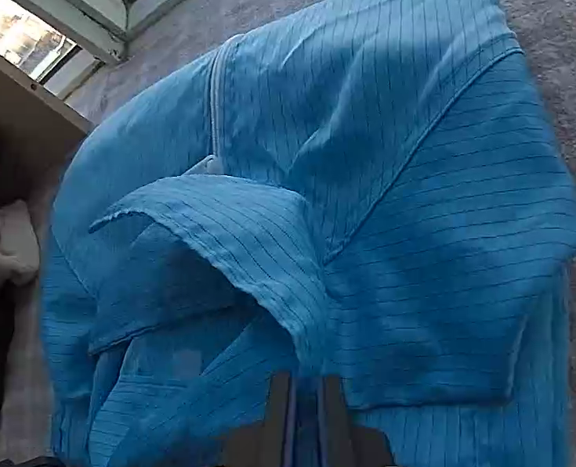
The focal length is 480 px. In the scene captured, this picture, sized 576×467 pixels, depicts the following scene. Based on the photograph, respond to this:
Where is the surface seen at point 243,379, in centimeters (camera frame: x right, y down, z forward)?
(-1.2, 3.9, 12.6)

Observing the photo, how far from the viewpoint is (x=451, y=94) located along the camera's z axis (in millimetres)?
142

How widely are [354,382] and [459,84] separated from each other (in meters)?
0.10

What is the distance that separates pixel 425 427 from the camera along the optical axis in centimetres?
11.5

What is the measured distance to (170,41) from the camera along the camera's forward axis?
1.096ft

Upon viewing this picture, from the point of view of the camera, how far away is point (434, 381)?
11.8 cm

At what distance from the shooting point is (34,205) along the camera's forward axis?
0.40m

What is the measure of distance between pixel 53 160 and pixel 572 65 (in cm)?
40.3

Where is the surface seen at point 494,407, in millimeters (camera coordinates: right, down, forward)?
(52, 44, 109)

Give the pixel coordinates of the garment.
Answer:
(382, 177)

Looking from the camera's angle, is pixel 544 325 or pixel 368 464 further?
pixel 544 325

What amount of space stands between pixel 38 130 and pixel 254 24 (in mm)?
222

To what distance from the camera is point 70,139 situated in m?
0.39

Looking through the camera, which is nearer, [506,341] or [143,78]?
[506,341]

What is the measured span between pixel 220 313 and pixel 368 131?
0.246 ft

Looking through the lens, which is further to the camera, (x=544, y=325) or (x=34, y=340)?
(x=34, y=340)

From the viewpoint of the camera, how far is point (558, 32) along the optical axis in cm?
15.9

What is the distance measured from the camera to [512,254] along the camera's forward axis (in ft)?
0.38
